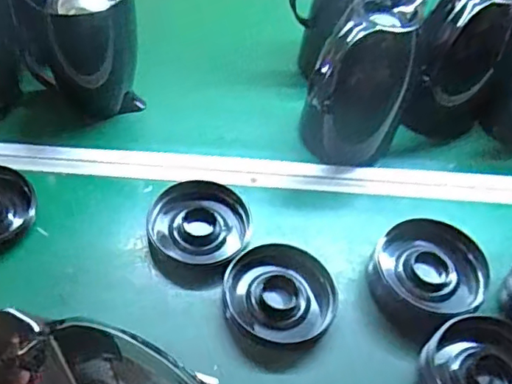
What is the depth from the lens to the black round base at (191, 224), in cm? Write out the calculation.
Edge pixels: (146, 222), (251, 222)
Actual size parallel to the image plane ≈ 12.7 cm
Size in the image = 251 - 146 = 105 px
Focal length ≈ 540 px
Distance = focal length × actual size / size in the image = 540 × 12.7 / 105 = 65.3 cm
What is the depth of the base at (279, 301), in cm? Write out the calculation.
Edge pixels: (222, 295), (337, 295)
Actual size parallel to the image plane ≈ 12.8 cm
Size in the image = 337 - 222 = 115 px
Distance = focal length × actual size / size in the image = 540 × 12.8 / 115 = 60.1 cm
